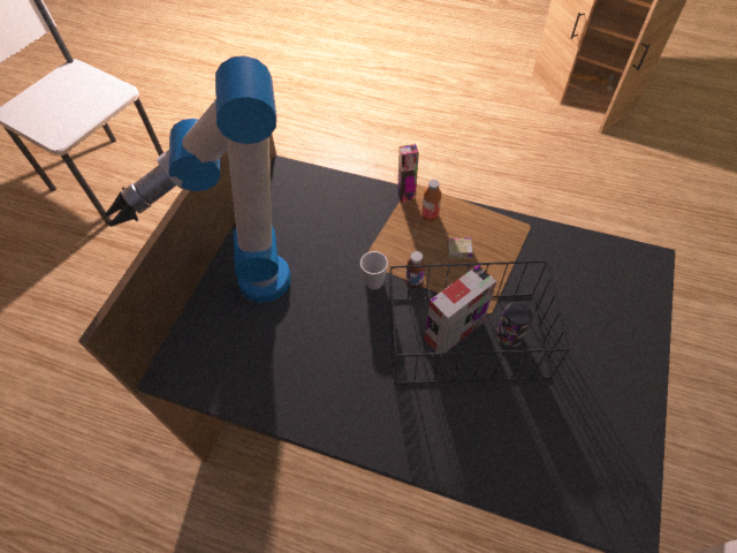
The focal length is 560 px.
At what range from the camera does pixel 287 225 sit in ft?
5.370

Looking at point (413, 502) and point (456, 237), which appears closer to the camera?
point (456, 237)

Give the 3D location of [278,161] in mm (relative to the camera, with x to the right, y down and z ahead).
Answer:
(-289, -366, 1778)

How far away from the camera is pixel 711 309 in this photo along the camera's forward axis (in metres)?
2.200

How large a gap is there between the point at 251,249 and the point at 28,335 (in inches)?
55.38

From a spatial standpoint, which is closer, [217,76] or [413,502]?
[217,76]

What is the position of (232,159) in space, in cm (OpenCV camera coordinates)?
(-27.4, -23.5, 111.8)

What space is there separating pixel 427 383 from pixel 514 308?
275 millimetres

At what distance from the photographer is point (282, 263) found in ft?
4.989

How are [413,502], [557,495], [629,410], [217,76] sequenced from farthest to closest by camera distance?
[413,502] > [629,410] > [557,495] > [217,76]

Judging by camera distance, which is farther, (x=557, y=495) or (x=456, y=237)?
(x=456, y=237)

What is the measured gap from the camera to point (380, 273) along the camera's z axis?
1.435 meters

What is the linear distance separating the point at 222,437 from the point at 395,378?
3.021ft

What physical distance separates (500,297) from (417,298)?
0.222 m

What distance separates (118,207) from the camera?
4.083 feet

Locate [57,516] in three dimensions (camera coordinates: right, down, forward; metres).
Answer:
(-1.027, 0.792, 1.836)

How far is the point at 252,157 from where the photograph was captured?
3.598 ft

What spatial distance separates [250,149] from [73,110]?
1566 millimetres

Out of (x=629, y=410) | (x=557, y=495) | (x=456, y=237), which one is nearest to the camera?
(x=557, y=495)

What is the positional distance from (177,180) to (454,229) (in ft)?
2.554

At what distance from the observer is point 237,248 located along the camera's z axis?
137.6 centimetres

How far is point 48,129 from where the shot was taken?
7.155 ft

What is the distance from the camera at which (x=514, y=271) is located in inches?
60.25
